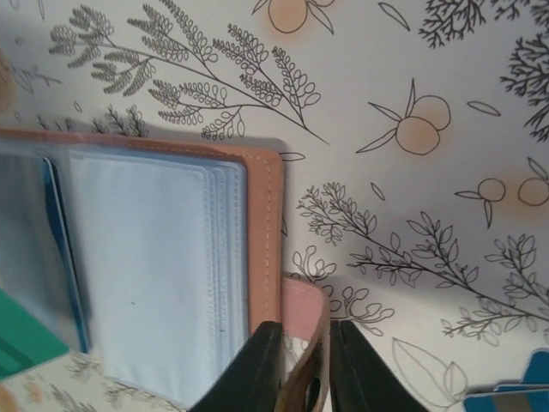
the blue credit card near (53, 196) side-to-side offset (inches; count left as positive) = 4
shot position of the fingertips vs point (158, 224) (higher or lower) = lower
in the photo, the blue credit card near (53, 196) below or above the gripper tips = above
